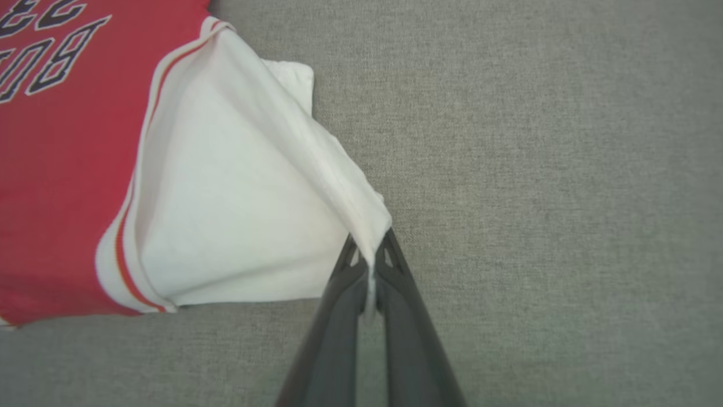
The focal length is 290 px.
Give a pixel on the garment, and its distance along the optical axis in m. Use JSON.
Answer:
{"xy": [234, 197], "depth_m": 0.131}

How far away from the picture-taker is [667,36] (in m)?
0.155

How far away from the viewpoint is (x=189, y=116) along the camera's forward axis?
143mm

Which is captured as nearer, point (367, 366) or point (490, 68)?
point (367, 366)

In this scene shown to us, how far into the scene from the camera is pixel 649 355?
11.4 cm

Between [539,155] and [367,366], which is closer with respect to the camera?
[367,366]

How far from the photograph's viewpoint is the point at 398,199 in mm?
132

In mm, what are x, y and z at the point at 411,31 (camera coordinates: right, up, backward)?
(28, 97, -158)

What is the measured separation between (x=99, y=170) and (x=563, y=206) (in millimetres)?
229

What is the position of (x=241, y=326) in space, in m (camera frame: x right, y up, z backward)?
(-0.052, -0.053, -0.122)

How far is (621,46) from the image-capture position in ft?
0.498

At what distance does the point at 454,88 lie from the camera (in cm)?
14.7

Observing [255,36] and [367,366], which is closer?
[367,366]

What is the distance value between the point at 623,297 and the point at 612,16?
15.9cm

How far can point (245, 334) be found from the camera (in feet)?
0.399

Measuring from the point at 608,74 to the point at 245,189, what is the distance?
197 mm

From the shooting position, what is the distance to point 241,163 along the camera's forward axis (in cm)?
13.5

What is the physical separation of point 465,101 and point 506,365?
0.122 m
